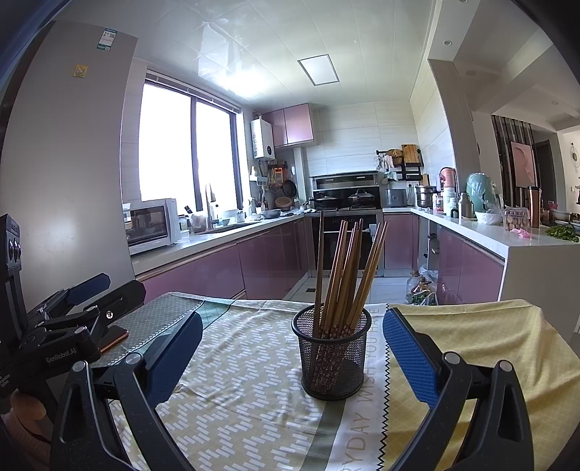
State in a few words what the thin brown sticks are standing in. A black mesh holder
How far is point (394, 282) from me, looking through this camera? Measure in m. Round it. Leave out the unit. 2.2
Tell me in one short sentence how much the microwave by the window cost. The photo can't show what the microwave cost.
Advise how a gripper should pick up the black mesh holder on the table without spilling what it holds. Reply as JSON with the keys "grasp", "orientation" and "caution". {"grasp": "close gently around the sides of the holder", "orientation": "keep it upright while lifting and moving", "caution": "avoid squeezing hard enough to bend the mesh or knocking the tall sticks"}
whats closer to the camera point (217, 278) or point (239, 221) point (217, 278)
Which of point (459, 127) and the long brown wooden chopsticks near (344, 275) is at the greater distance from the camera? point (459, 127)
